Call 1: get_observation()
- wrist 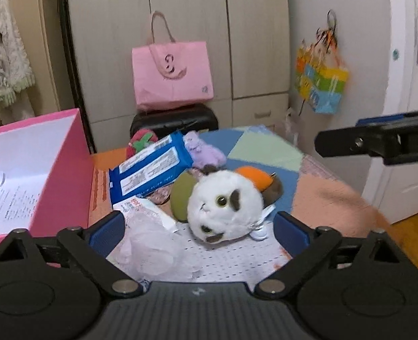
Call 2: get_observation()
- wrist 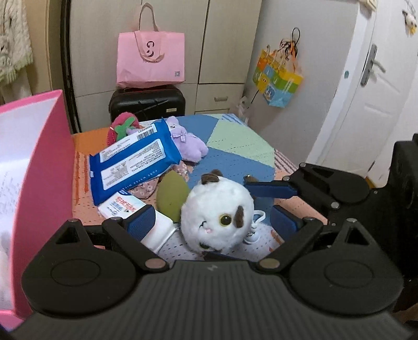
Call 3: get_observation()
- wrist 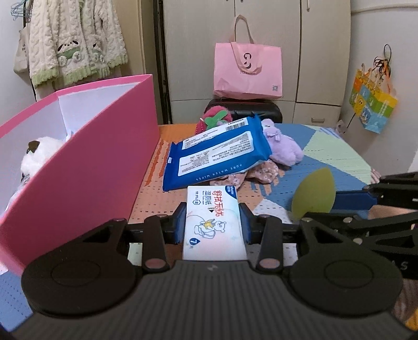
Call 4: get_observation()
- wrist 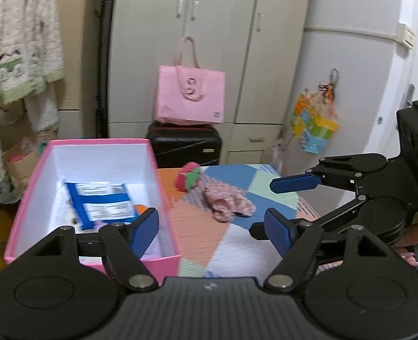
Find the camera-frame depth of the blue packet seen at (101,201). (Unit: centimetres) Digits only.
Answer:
33.1
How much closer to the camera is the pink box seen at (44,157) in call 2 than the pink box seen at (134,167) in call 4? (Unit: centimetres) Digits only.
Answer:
34.3
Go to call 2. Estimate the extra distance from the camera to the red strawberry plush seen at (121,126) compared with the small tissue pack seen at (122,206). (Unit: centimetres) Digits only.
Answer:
7.9
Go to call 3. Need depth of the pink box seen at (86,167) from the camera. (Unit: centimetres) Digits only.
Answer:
11.1
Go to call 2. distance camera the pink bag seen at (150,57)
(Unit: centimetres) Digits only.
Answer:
75.0
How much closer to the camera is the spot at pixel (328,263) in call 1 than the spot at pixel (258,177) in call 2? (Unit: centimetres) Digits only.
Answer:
21.7
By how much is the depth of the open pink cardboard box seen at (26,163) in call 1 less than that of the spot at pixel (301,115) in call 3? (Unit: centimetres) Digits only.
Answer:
67.8
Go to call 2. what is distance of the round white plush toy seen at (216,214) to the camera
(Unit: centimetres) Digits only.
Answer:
15.8
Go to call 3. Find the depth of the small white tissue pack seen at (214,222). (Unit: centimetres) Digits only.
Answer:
13.2
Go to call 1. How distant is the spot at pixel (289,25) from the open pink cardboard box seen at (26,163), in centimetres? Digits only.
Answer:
127.6
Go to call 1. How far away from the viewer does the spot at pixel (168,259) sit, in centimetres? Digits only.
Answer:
19.5
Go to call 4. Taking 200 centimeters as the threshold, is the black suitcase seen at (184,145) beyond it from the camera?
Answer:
no
